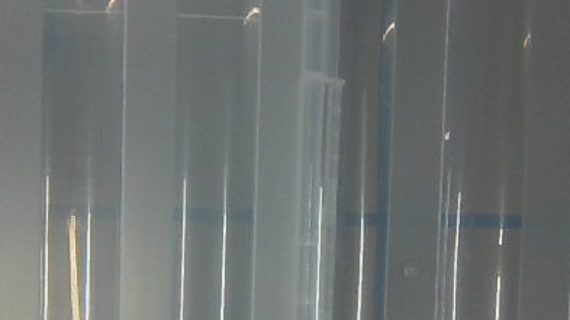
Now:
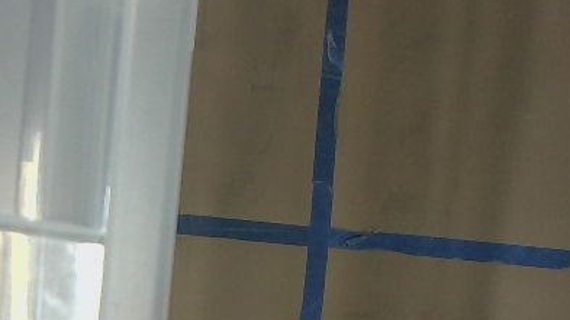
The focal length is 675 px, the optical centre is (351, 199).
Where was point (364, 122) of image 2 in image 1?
[410, 141]
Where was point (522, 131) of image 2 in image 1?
[514, 139]
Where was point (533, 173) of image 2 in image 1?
[523, 166]
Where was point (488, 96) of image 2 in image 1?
[489, 118]
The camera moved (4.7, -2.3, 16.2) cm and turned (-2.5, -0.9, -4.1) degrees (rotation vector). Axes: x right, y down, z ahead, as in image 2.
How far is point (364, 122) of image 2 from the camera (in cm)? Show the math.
In image 1: (410, 141)
Lens distortion: small
With the camera's turn undone = (410, 141) rotated by (2.5, 0.9, 4.1) degrees = (426, 116)
Disparity in x = 426 − 364 = 62 px
Pixels from centre = 426 − 351 = 75 px
Depth = (focal length × move right − pixels from centre × move ahead) / disparity = (675 × 4.7 − 75 × 16.2) / 62 = (3172.5 − 1215) / 62 = 1957.5 / 62 = 31.6 cm
